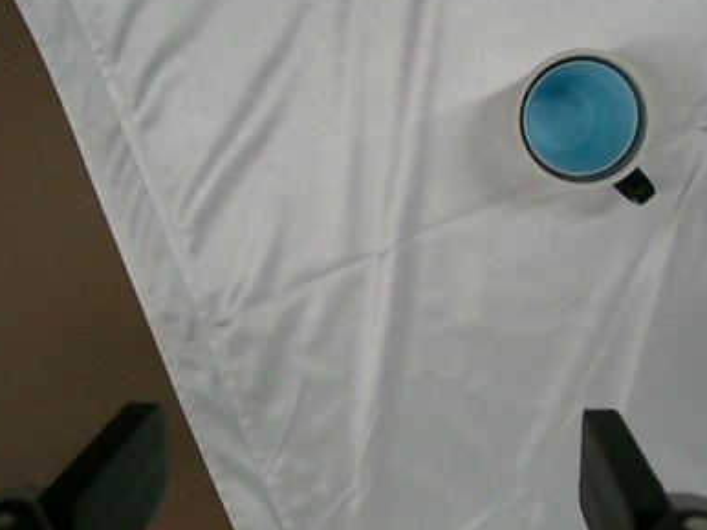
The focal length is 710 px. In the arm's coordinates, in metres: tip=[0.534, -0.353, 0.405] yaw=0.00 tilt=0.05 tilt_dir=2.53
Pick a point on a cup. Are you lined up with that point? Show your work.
Cup: at (583, 118)
Where the gripper would land: (430, 220)
Offset right in the picture ~ 0.120 m
Offset up in the picture ~ 0.079 m
Picture right, in the arm's axes = (cos(yaw), sin(yaw)) = (cos(0.00), sin(0.00)) = (1.000, 0.000)
Picture up, in the arm's axes = (-sin(yaw), cos(yaw)) = (0.000, 1.000)
Move = offset right * picture right + offset up * picture up = 0.120 * (1.000, 0.000) + 0.079 * (0.000, 1.000) = (0.120, 0.079) m
New position = tip + move = (0.534, -0.353) + (0.120, 0.079) = (0.654, -0.274) m
Distance to move = sqrt(0.120**2 + 0.079**2) = 0.144 m
Lined up (within 0.02 m)? 0.144 >= 0.02, so no
